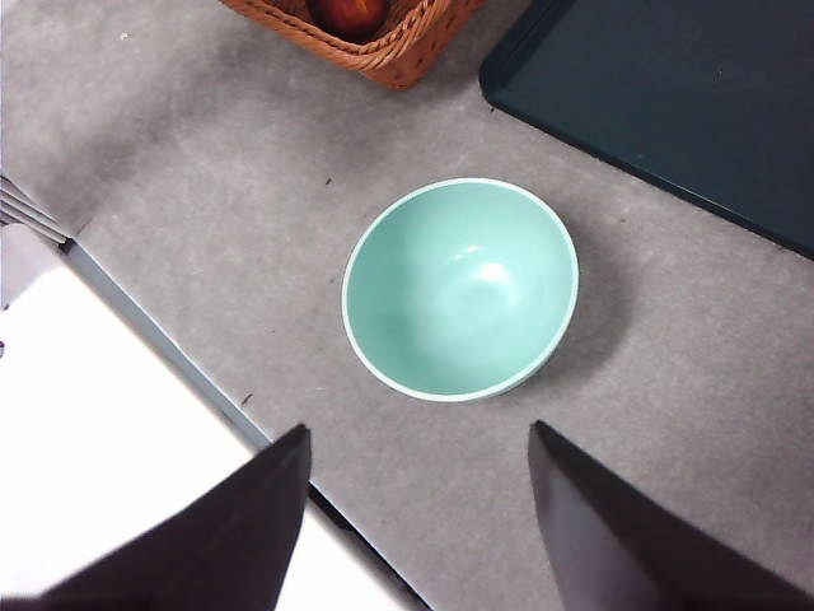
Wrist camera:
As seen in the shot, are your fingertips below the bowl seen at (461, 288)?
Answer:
Yes.
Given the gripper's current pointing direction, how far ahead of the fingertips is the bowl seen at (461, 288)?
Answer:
21.3 centimeters.
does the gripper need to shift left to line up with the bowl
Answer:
No.
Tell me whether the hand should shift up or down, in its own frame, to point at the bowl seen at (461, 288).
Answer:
Down.
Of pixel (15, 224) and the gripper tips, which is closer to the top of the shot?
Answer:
Pixel (15, 224).
